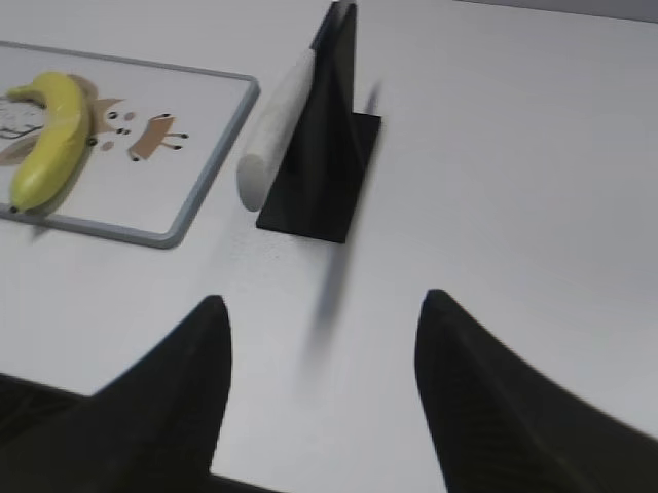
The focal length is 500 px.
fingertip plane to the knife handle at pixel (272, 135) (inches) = 6.8
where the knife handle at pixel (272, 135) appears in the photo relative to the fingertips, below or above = above
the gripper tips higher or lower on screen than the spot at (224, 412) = higher
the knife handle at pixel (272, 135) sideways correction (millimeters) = 26 left
